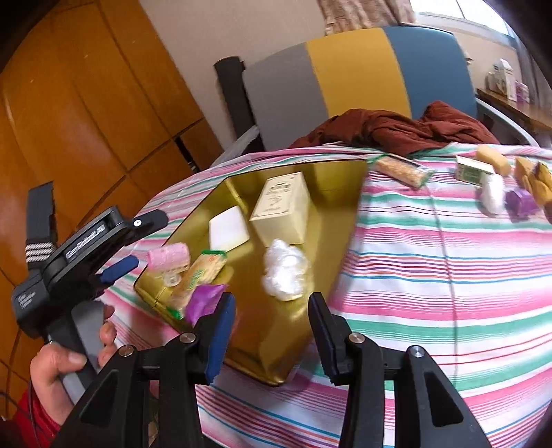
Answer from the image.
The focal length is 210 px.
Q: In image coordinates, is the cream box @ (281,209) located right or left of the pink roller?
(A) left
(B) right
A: B
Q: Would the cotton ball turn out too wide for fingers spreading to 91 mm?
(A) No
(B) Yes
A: A
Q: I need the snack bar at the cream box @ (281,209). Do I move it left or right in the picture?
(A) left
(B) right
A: A
